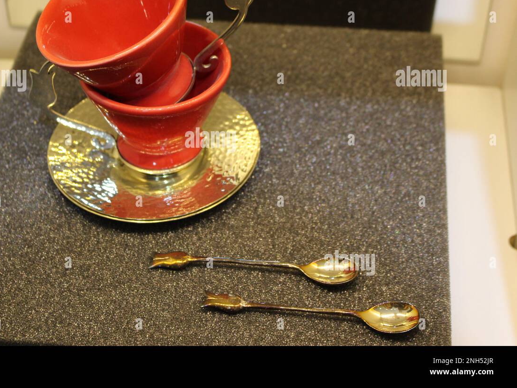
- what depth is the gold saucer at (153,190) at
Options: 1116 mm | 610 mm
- 610 mm
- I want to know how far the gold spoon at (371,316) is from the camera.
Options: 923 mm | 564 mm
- 564 mm
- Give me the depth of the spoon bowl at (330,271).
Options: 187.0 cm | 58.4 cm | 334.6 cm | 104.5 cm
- 58.4 cm
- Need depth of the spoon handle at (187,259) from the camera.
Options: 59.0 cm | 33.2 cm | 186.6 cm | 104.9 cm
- 59.0 cm
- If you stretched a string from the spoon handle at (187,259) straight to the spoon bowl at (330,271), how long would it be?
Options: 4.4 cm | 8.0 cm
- 8.0 cm
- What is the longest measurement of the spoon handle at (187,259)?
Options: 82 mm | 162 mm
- 82 mm
